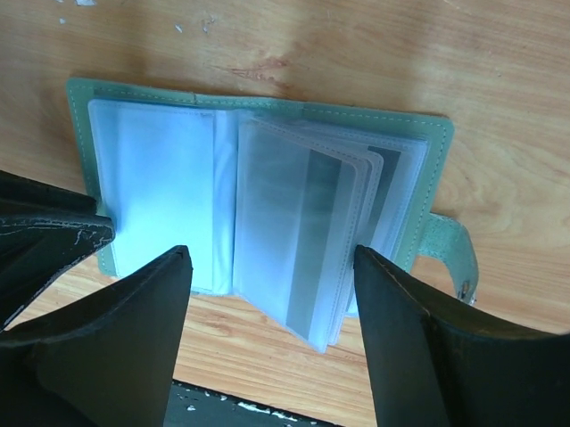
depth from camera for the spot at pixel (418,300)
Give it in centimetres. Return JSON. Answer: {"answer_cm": 9.1}
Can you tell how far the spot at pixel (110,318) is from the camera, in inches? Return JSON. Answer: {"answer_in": 3.1}
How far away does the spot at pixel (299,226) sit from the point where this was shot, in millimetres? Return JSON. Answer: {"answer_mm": 147}
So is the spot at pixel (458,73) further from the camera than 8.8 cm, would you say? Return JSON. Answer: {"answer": true}
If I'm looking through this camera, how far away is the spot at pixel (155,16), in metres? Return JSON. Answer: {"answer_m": 0.143}
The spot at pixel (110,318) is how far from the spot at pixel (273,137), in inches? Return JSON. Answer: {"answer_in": 3.5}
